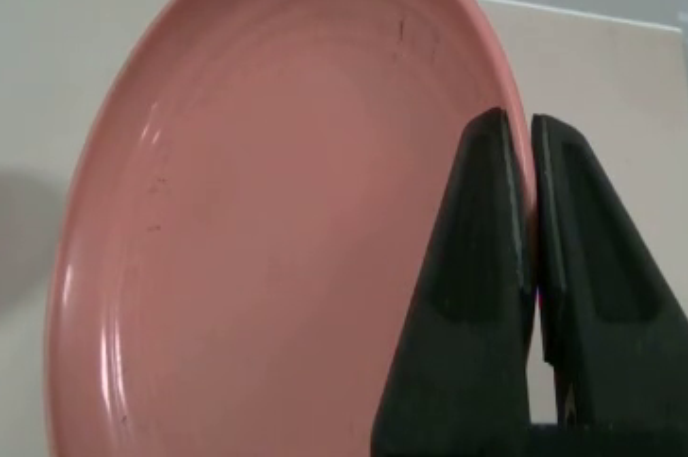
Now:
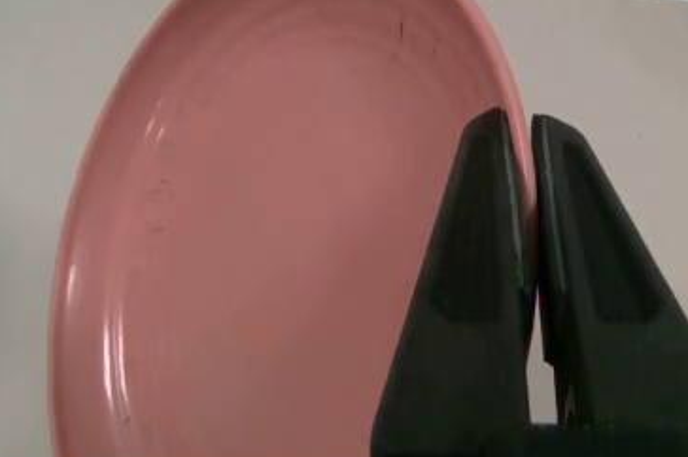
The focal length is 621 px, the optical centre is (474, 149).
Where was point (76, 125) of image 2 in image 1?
[68, 150]
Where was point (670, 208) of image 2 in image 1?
[656, 234]
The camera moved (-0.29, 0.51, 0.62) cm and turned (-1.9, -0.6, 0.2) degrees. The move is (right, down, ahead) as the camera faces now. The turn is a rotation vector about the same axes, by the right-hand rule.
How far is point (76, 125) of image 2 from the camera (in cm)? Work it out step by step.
Same point in image 1: (68, 150)
Lens distortion: small
Corrected for the turn = (68, 150) rotated by (1.9, 0.6, -0.2) degrees = (77, 131)
Parallax in y = 131 - 125 = 6 px, too small to triangulate
Depth by eye ≈ 48.9 cm
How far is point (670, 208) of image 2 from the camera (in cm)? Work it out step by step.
Same point in image 1: (656, 234)
Lens distortion: small
Corrected for the turn = (656, 234) rotated by (1.9, 0.6, -0.2) degrees = (663, 213)
Parallax in x = 663 - 670 = -7 px, too small to triangulate
Depth by eye ≈ 49.1 cm
